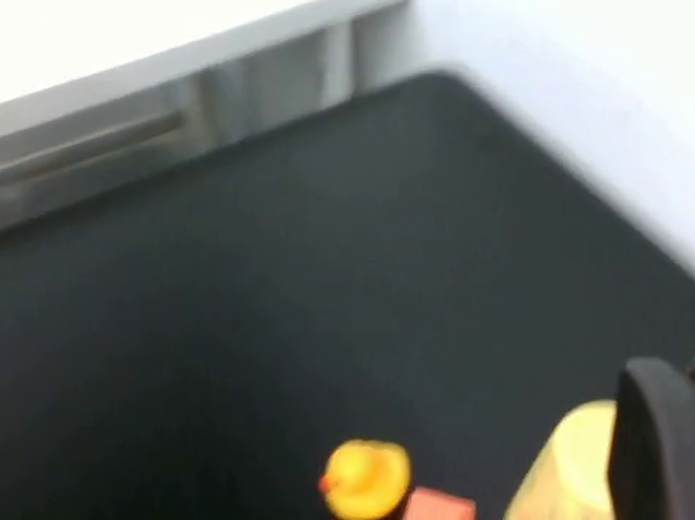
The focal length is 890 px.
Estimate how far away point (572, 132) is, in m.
0.69
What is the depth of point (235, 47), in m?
0.77
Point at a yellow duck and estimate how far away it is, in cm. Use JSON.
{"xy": [365, 482], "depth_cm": 51.5}
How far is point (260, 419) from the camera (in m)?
0.57
